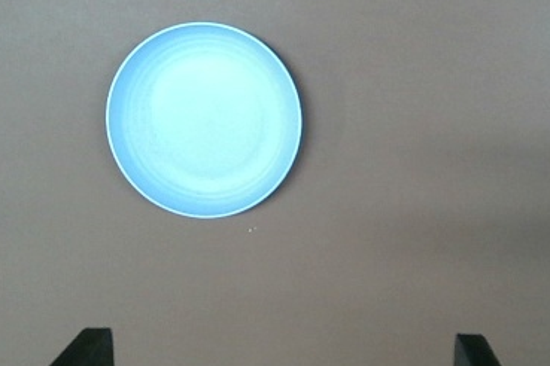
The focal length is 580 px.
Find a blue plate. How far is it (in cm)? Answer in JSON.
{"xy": [204, 113], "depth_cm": 60.1}
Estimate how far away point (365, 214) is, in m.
0.615
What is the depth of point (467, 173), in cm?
60.7
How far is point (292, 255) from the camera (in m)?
0.623
